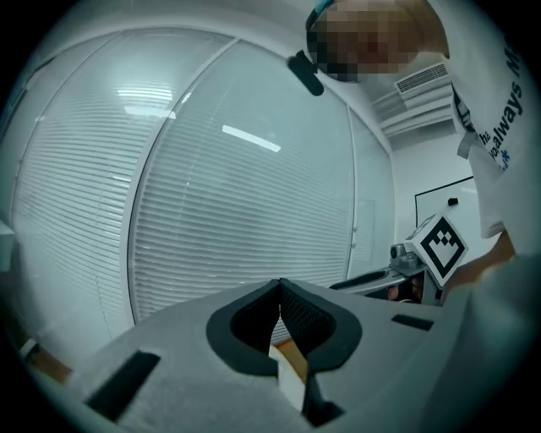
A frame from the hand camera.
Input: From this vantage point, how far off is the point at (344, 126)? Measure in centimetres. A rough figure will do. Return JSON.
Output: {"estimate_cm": 80}
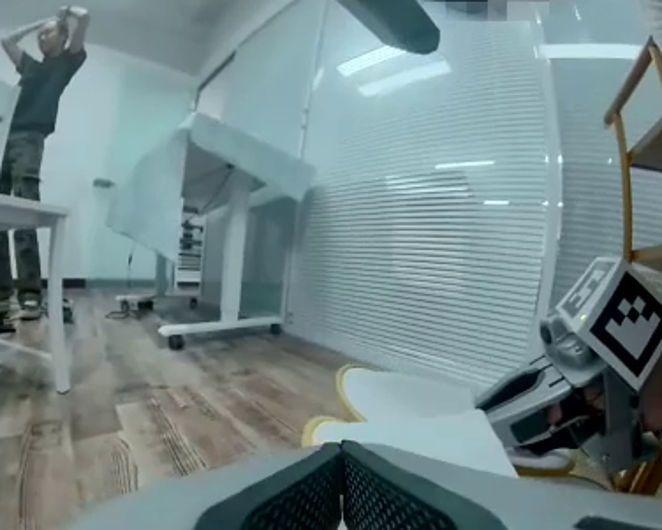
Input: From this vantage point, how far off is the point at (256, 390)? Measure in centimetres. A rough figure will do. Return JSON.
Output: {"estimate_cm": 62}
